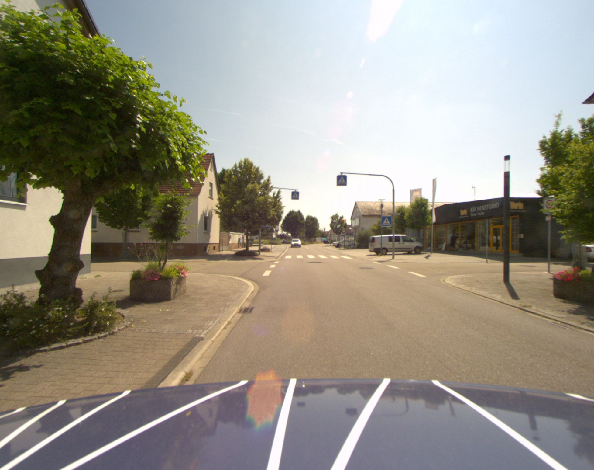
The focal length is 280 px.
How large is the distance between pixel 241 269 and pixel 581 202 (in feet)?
41.5

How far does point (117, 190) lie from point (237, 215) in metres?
16.4

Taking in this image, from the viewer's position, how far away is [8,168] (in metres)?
3.99

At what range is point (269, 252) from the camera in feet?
100

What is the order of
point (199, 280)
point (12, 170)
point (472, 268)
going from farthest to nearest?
point (472, 268) → point (199, 280) → point (12, 170)

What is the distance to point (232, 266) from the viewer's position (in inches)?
622

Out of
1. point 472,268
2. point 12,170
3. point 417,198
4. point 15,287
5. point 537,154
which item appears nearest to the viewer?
point 12,170

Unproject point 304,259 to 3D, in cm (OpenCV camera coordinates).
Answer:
(57, 211, 2326)

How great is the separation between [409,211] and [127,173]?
89.5 ft

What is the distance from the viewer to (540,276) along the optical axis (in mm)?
11610

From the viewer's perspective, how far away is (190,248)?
66.0 ft

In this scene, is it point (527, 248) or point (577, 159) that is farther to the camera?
point (527, 248)

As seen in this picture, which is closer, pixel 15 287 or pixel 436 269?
pixel 15 287

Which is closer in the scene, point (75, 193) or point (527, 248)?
point (75, 193)

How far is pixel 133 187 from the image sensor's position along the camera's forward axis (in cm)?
520

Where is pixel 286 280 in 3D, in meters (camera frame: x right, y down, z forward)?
(-0.41, 1.76, 10.53)

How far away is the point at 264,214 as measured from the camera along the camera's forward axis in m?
22.2

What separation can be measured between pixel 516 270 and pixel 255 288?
1332 cm

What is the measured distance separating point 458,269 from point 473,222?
14.3 meters

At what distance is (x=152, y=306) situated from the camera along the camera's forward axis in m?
6.51

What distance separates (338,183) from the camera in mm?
21099

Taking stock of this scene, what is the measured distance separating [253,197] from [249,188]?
778 millimetres

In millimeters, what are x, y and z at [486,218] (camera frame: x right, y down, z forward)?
(15005, -1295, 22197)
